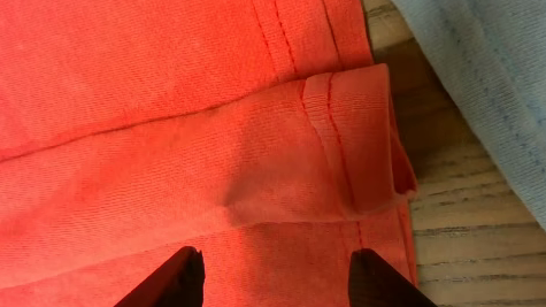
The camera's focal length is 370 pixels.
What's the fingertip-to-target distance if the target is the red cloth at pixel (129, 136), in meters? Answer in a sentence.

From the fingertips, the distance to the red cloth comes to 0.07 m.

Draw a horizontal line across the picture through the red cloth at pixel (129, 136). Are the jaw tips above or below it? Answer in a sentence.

The jaw tips appear below the red cloth at pixel (129, 136) in the picture.

